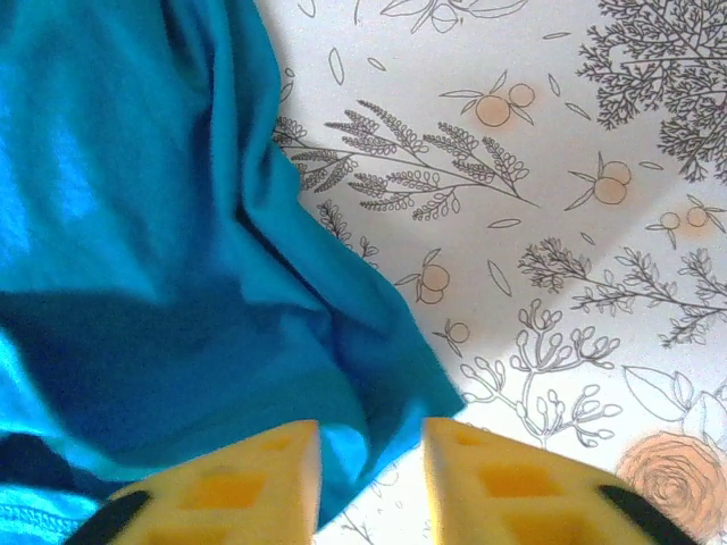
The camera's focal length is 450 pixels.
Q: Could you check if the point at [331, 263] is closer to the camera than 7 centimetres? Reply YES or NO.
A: NO
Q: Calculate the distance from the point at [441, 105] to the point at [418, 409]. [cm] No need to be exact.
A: approximately 10 centimetres
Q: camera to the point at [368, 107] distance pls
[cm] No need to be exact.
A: approximately 15 centimetres
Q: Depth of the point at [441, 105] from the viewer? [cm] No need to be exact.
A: approximately 15 centimetres
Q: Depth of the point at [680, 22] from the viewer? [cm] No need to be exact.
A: approximately 15 centimetres
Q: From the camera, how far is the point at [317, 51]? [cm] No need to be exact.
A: approximately 15 centimetres
